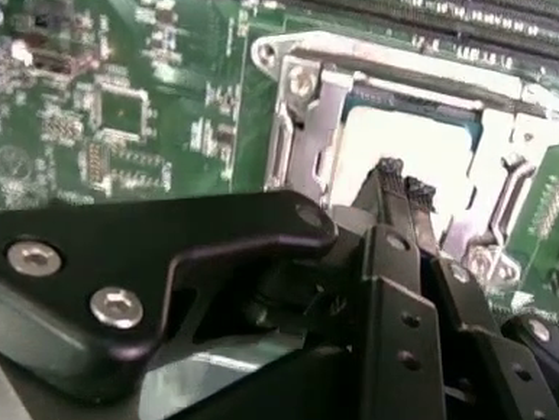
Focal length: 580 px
distance from the point at 112,164 to the point at 426,142? Answer in centimeters. Number only. Answer: 10.8
Roughly how far is the point at 274,286 from the point at 310,215 in the actual scene? Answer in centimeters. Number only. Answer: 1.6
camera to the point at 426,142 distance pls
Answer in centimeters. Number only. Answer: 17.2
What is the depth value of the point at 219,213? Answer in centimeters. Number only. Answer: 10.2
